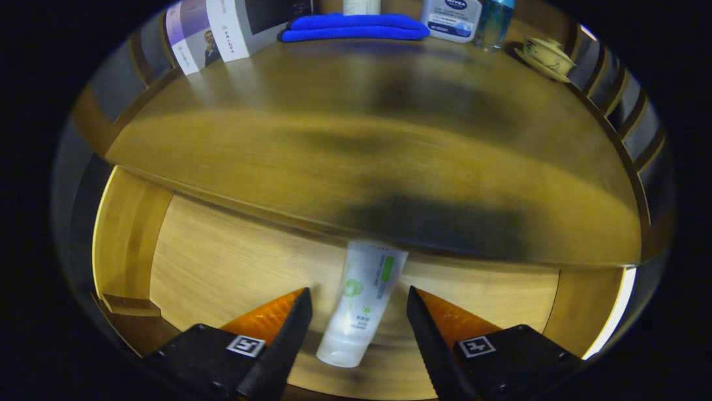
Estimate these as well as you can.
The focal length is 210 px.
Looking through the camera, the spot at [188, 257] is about 6.6 inches away.
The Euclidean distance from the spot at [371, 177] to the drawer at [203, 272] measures 7.9 inches.
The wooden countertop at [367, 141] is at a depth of 3.3 inches.
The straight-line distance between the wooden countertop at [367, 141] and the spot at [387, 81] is 2.2 inches.
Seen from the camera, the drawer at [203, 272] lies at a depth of 6.4 inches.
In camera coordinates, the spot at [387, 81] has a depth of 4.1 inches.
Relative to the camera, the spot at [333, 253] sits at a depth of 6.5 inches.
